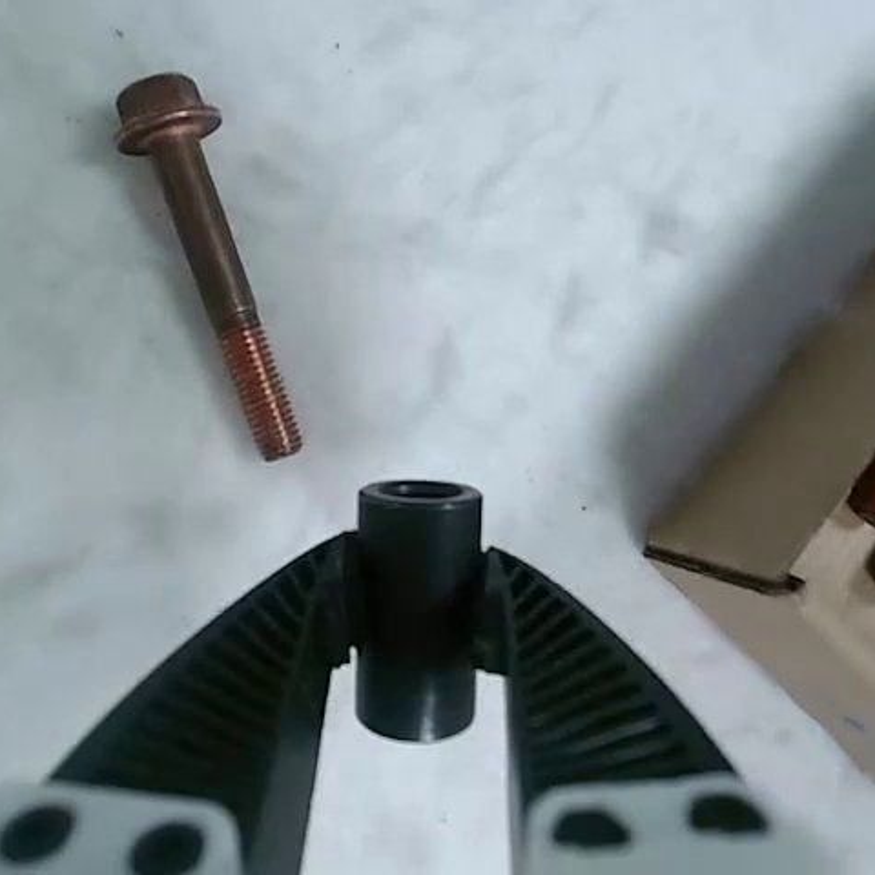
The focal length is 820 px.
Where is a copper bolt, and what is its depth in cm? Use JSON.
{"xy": [210, 256], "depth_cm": 15.5}
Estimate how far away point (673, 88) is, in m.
0.182
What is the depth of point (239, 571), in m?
0.163
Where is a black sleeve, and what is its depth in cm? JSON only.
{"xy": [418, 622], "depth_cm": 12.0}
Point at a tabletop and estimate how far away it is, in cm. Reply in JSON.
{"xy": [609, 239], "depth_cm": 17.9}
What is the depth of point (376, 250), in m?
0.169
